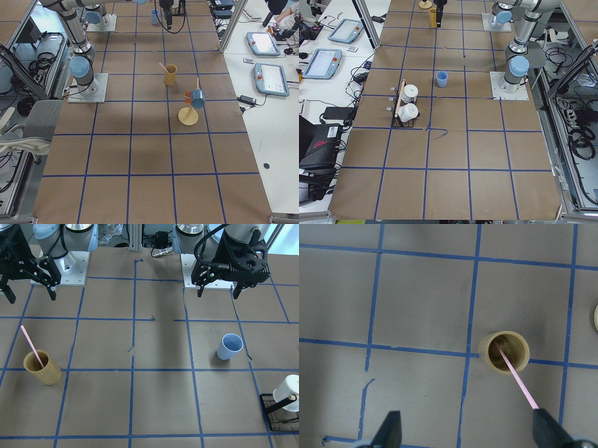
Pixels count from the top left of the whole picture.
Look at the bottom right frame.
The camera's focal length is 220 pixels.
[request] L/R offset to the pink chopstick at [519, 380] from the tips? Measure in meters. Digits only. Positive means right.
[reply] 0.108
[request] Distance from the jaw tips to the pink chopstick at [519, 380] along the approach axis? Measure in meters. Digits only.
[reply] 0.214
